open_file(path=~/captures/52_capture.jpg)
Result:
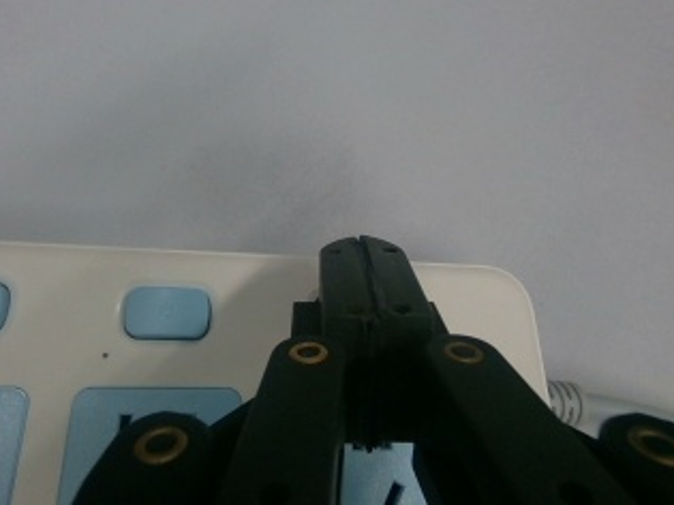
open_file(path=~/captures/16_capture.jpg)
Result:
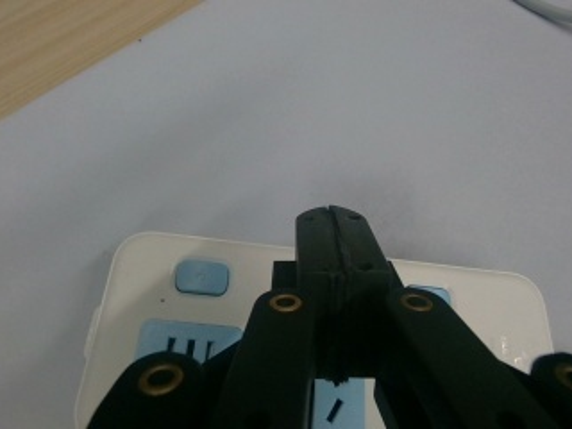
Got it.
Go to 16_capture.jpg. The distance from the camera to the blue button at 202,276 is 13.6 centimeters.
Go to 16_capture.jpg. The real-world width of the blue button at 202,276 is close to 1.2 centimeters.
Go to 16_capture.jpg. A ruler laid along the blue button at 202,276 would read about 1.9 centimeters.
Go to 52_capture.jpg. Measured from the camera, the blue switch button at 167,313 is 10.2 centimeters away.
